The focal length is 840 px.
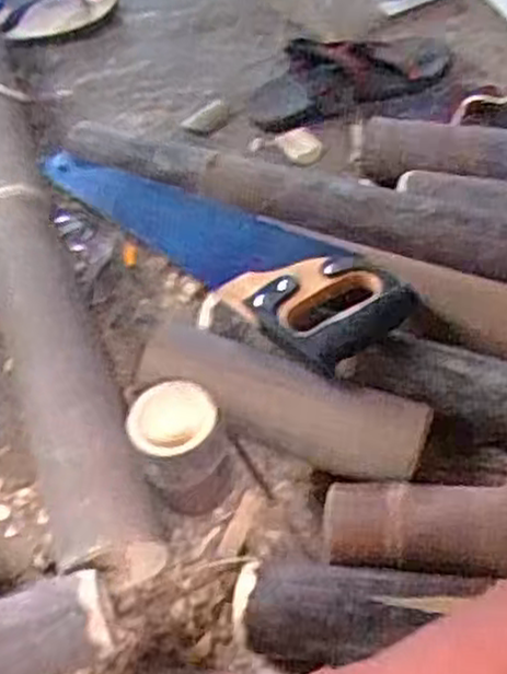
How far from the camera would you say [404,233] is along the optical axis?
78.4 centimetres

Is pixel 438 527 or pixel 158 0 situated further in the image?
pixel 158 0

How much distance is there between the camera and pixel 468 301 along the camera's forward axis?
72.1 centimetres

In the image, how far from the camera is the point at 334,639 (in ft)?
1.869

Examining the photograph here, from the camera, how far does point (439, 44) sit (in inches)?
40.78

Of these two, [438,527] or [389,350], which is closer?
[438,527]

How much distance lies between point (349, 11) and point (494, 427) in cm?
71.4

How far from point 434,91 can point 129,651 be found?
72.8 cm

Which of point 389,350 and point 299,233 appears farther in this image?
point 299,233

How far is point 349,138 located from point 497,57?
0.244m

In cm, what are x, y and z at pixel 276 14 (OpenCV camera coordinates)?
(3.3, -45.4, 117.2)

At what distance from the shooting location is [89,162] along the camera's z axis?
0.938 meters

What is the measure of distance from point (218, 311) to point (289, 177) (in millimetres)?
177

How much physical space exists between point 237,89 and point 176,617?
65.2 centimetres

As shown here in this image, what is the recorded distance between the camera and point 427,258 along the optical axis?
74.7cm

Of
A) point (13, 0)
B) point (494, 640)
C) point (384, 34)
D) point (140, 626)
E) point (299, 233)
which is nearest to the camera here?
point (494, 640)

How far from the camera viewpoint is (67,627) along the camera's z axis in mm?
556

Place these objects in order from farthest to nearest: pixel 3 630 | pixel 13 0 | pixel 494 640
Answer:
pixel 13 0, pixel 3 630, pixel 494 640

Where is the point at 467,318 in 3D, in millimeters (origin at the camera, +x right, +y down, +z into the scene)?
(182, -16, 712)

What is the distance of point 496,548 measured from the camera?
0.567 meters

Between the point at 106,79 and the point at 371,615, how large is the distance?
814 mm

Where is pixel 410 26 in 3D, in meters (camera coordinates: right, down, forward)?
(0.205, -0.407, 1.089)

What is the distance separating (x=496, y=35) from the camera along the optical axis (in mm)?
1047
